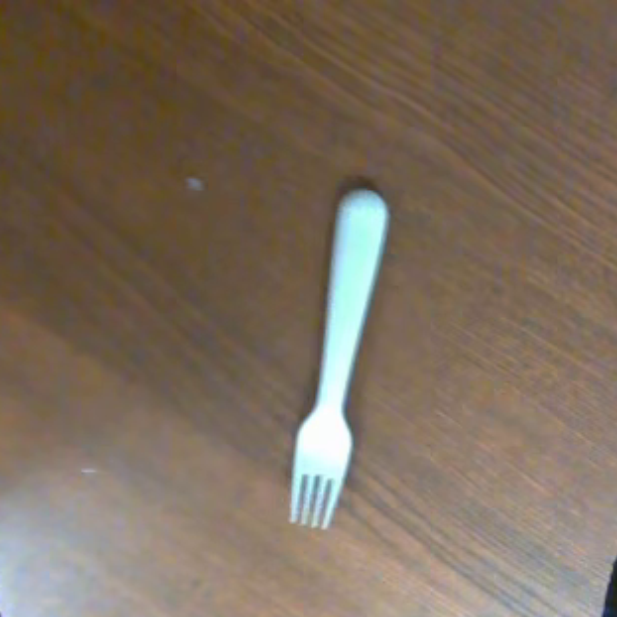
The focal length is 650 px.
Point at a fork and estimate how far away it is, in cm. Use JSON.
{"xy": [324, 443], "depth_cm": 31.7}
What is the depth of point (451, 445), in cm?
31.3
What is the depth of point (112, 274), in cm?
32.6
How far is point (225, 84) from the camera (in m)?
0.310
